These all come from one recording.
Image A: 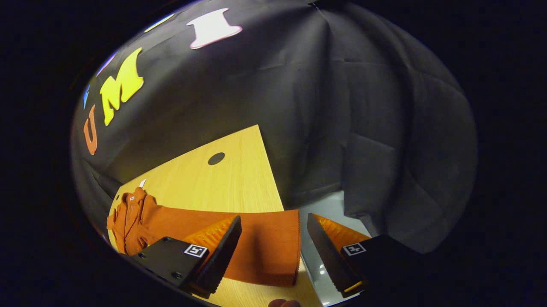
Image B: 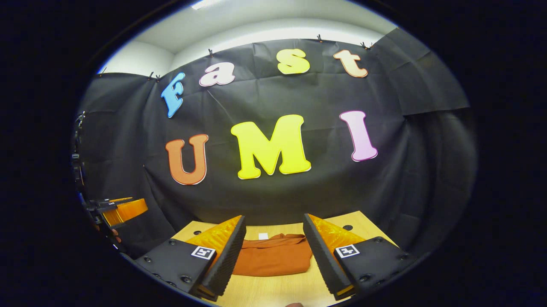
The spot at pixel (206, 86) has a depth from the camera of 64.8 cm.
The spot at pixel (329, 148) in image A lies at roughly 59.4 cm from the camera.
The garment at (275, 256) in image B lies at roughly 43.9 cm from the camera.
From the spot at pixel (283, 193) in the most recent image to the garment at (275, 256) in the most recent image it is 35.8 cm.
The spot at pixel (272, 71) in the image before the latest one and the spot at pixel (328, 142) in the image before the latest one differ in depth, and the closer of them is the spot at pixel (272, 71) in the image before the latest one.
